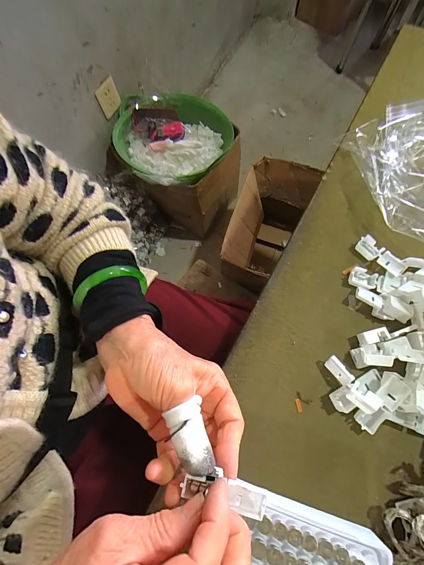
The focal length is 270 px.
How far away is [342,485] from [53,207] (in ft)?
1.213

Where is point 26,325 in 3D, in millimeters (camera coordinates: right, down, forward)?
(-148, 35, 212)

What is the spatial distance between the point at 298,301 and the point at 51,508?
356 mm

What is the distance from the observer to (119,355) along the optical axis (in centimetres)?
20.7

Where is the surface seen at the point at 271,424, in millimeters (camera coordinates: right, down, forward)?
(57, 137, 255)

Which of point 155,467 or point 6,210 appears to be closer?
point 155,467

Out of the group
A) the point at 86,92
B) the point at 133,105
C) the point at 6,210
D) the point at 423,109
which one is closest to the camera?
the point at 6,210

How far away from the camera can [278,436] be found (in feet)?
0.825

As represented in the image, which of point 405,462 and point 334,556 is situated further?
point 405,462

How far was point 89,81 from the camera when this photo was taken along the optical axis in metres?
0.776

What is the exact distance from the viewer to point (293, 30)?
54.74 inches

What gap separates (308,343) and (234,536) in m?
0.177

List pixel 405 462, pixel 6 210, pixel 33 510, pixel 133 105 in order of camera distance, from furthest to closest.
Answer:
1. pixel 133 105
2. pixel 33 510
3. pixel 405 462
4. pixel 6 210

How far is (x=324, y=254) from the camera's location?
0.314 metres

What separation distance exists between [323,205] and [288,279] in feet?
0.369

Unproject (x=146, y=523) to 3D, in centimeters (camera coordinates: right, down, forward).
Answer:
(-3.8, 14.0, 15.4)

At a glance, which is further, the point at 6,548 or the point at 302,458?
the point at 6,548

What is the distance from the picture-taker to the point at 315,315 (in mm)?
289

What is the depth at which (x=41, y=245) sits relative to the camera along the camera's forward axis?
0.920 ft

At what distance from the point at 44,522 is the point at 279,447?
27.6 centimetres

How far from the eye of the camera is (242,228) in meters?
0.851

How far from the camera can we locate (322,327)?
285mm

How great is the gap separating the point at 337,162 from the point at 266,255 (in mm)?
721
